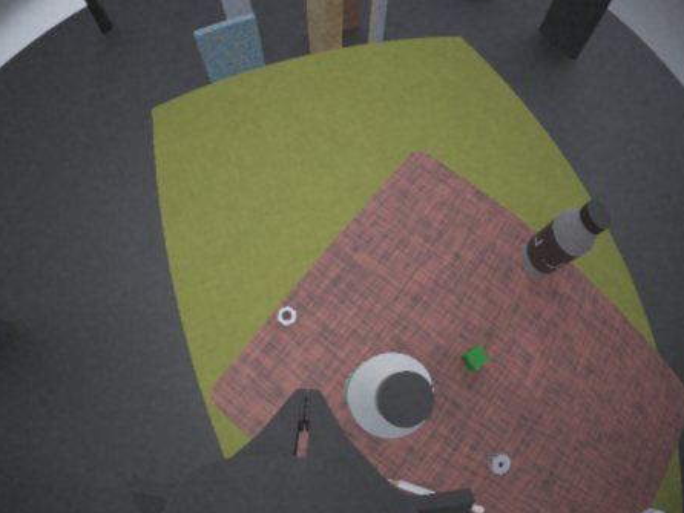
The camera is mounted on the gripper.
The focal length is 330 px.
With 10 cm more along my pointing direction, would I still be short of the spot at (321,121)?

Yep

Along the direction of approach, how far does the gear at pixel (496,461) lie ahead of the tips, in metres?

Approx. 0.079 m

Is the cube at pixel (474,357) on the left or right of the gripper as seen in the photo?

Right

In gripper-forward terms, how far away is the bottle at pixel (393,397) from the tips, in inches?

Approx. 0.4 in

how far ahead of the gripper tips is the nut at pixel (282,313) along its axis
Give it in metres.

Approx. 0.171 m

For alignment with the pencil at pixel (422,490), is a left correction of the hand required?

Nope

